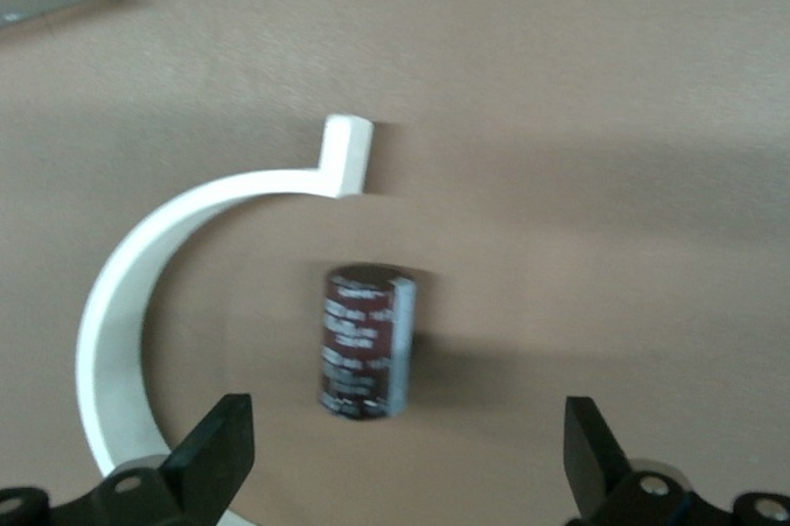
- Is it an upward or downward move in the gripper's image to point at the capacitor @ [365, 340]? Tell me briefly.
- Up, toward the capacitor @ [365, 340].
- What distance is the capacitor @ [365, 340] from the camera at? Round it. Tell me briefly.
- Depth: 17 centimetres.
